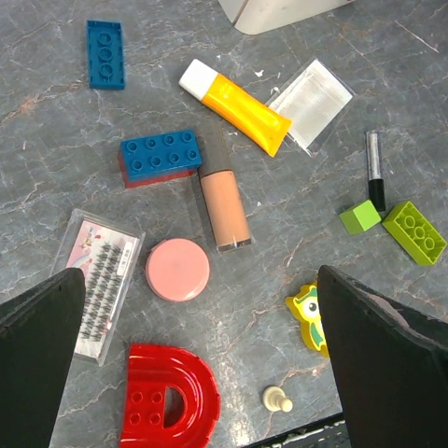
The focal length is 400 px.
When laying out callouts, which side of the green cube at (361, 217), left or right, is farther from the gripper? Answer in JSON.

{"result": "right"}

Of the two ends of the x-interval covering the green cube at (361, 217) and the pink disc, which, right or left, is set by the green cube at (361, 217)? Answer in JSON.

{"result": "right"}

